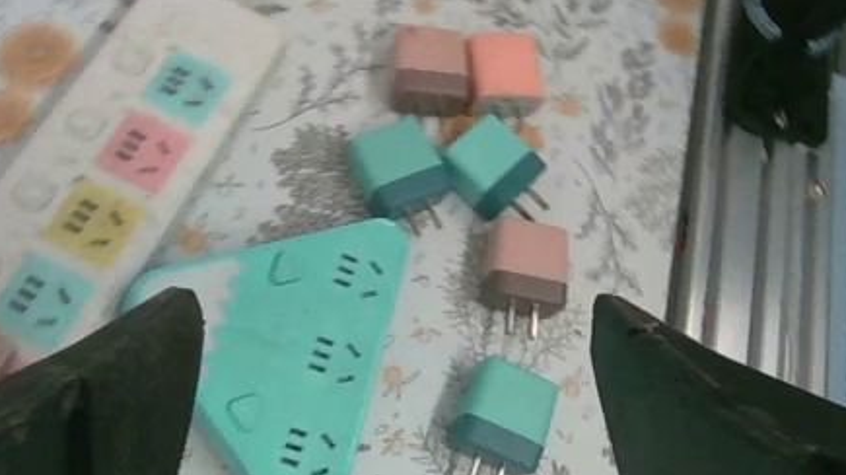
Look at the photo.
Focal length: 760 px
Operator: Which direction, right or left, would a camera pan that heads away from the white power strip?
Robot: right
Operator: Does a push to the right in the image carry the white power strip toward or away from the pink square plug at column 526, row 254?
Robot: toward
